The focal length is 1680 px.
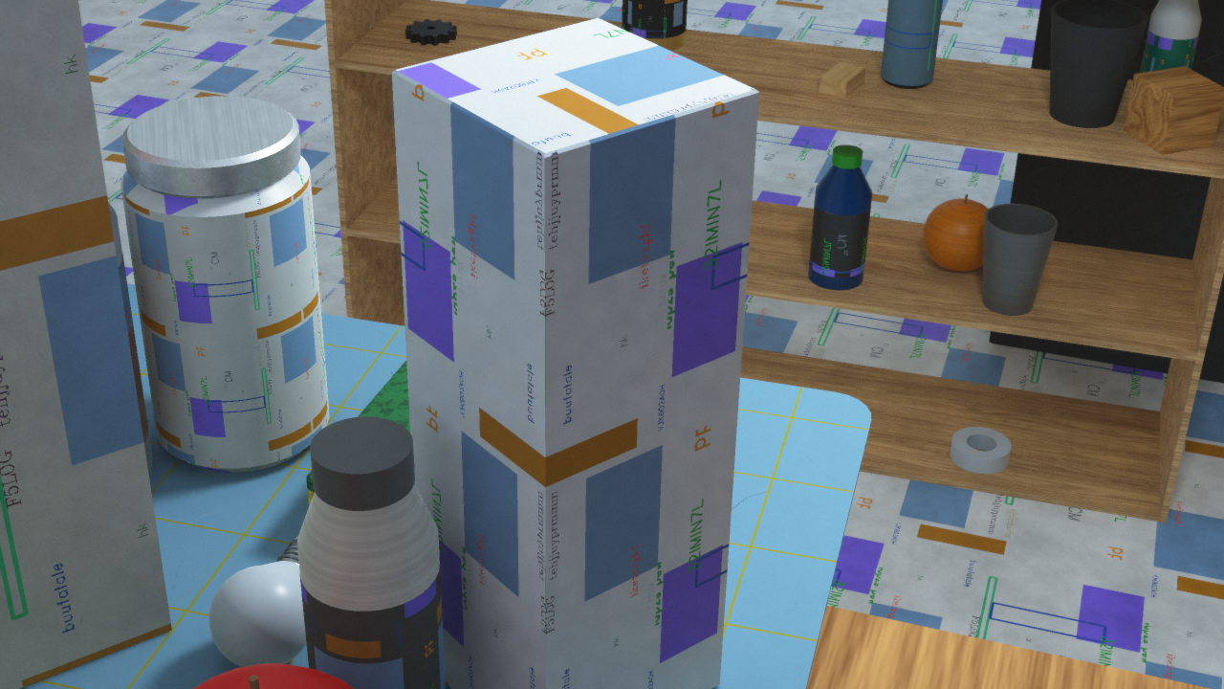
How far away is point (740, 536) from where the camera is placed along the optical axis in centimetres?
64.1

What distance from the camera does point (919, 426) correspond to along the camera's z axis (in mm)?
1867

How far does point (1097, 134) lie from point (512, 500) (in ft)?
4.077

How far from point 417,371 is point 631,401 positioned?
0.073 meters

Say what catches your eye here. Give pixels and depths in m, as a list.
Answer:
- bulb (261, 612): 0.552 m
- jar (226, 280): 0.621 m

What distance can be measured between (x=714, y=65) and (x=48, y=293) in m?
1.295

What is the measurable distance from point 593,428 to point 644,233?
0.059m

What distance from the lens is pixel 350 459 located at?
0.486m

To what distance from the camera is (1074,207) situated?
1920mm

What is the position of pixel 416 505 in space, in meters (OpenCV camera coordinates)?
(-0.058, 0.048, 0.500)

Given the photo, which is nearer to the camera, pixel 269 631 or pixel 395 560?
pixel 395 560

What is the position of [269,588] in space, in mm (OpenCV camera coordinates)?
(-113, 81, 556)

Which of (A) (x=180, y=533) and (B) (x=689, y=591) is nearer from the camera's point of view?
(B) (x=689, y=591)

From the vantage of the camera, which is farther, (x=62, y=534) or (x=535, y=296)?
(x=62, y=534)

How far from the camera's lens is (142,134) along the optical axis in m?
0.620

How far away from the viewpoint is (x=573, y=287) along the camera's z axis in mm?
446

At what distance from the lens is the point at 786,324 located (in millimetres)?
2070

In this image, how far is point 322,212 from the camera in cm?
231.3
